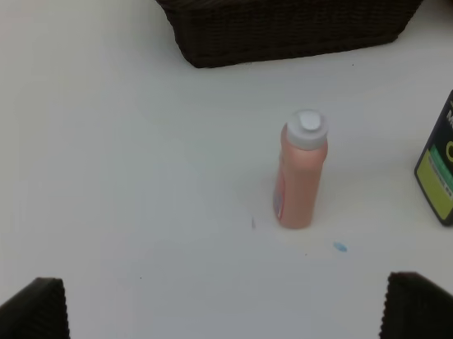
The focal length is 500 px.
Which way should the white cap at (307, 130) slide to get closer to the centre of the photo, left or right?
left
Which side of the image centre has room free of the black rectangular pump bottle at (446, 168), left or right?
left
If the white cap at (307, 130) is the target, is a leftward correction in the camera view the wrong move?
yes
If the camera had to face the black rectangular pump bottle at (446, 168) squarely, which way would it rotate, right or left?
right
